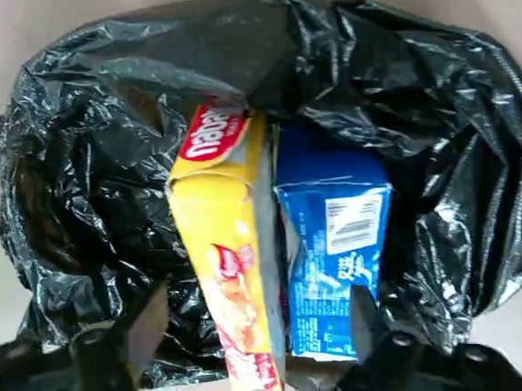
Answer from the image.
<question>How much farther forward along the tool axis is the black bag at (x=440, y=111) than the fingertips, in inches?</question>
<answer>0.4 inches</answer>
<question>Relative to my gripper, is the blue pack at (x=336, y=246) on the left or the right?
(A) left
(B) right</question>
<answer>B</answer>
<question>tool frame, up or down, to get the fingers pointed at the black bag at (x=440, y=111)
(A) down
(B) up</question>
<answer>B</answer>
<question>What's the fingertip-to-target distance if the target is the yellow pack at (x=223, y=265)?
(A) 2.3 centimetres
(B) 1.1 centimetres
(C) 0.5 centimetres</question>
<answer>A</answer>
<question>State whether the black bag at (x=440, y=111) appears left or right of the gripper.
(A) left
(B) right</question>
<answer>B</answer>
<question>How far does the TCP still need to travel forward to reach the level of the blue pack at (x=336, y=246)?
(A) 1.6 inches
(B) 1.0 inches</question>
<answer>B</answer>
